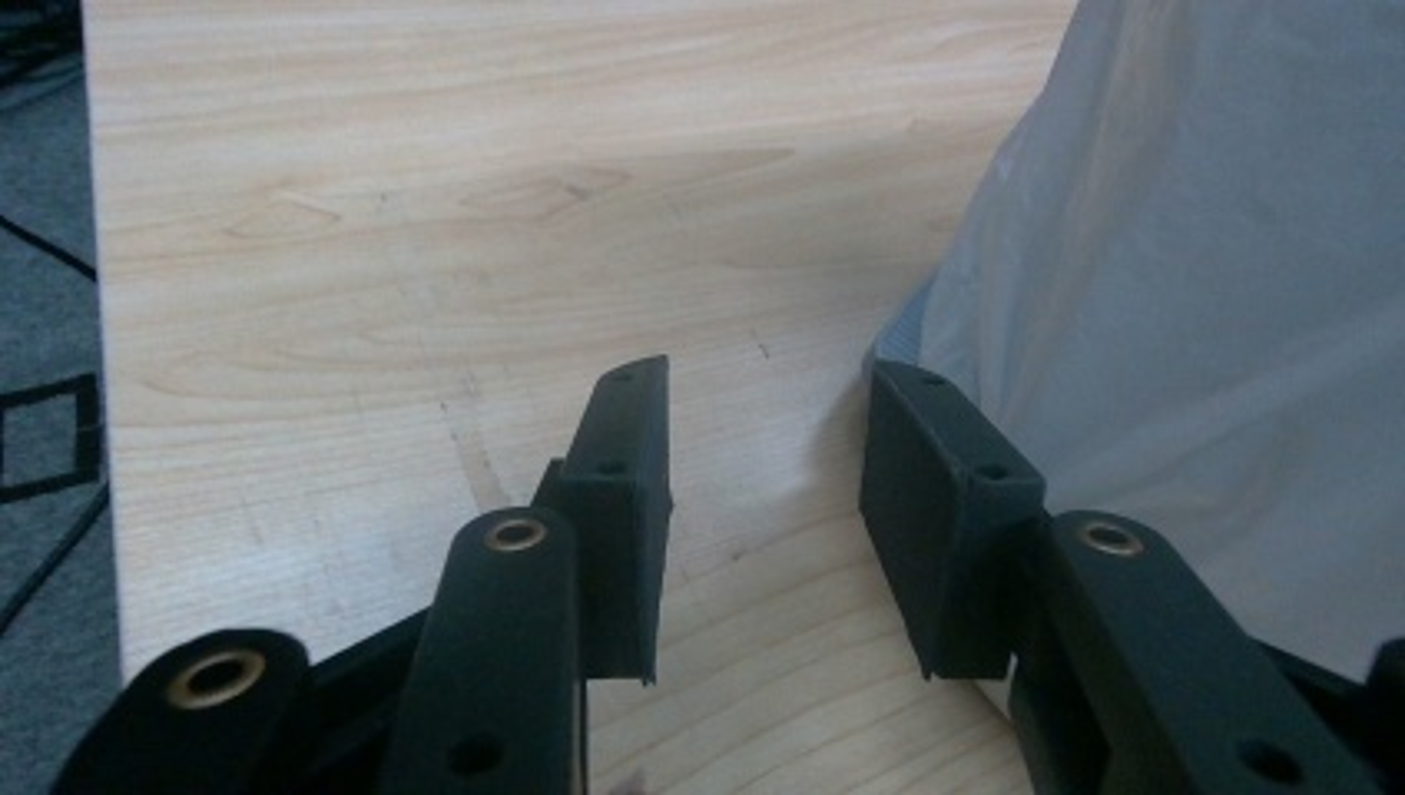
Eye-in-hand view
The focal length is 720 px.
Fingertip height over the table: 3.2 inches
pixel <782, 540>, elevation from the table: 0.0 inches
